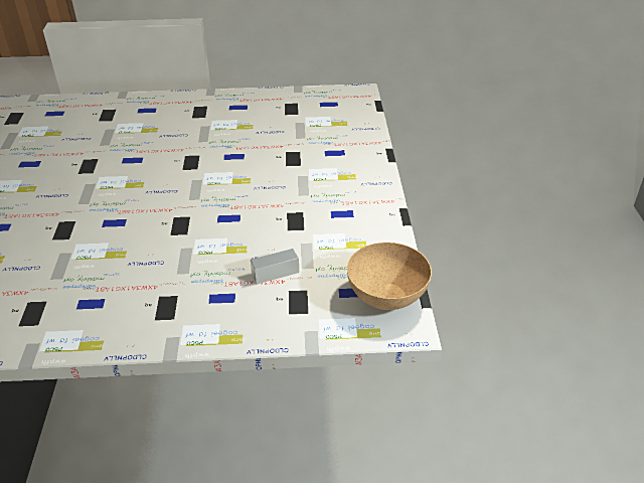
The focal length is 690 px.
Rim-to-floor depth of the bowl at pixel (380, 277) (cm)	6
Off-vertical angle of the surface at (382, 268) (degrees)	41
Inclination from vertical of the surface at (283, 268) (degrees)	1
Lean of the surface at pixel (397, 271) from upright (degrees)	42
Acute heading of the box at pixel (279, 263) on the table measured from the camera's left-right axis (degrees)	22
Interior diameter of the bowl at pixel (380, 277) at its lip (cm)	13
